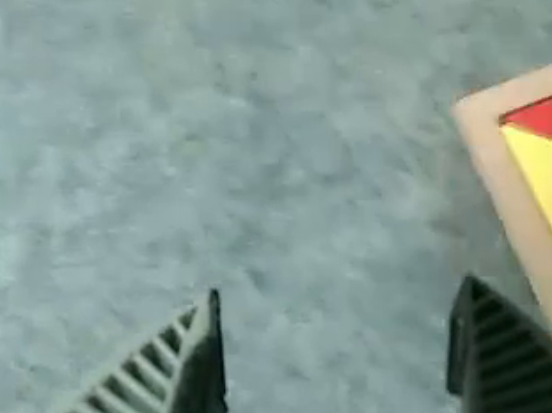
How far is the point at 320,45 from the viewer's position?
0.251 m

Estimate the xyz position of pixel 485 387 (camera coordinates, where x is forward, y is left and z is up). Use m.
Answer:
(0.101, -0.027, -0.023)

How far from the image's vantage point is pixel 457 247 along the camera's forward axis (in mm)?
223

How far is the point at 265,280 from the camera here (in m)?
0.230

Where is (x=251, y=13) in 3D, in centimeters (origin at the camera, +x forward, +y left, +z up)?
(25.8, 0.8, 6.2)

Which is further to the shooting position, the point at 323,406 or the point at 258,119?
the point at 258,119

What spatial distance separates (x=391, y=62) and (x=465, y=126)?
0.032 metres

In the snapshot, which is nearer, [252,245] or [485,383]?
[485,383]

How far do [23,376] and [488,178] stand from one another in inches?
5.70

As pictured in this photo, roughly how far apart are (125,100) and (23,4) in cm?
5.4

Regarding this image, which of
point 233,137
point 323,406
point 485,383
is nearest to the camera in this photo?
point 485,383

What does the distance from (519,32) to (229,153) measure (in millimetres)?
95

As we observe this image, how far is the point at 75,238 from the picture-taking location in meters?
0.245

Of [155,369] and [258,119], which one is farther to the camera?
[258,119]

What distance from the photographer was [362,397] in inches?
8.48

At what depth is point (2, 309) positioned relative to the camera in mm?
242

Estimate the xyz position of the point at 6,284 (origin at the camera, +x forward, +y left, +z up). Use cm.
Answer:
(24.4, 8.1, -2.3)

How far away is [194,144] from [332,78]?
4.7 centimetres

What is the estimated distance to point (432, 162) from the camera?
23.2 centimetres

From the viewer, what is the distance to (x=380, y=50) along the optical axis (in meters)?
0.246

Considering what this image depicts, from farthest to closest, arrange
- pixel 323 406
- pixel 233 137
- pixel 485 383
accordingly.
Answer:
pixel 233 137 → pixel 323 406 → pixel 485 383

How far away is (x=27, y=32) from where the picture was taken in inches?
10.71

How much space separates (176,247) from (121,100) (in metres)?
0.054
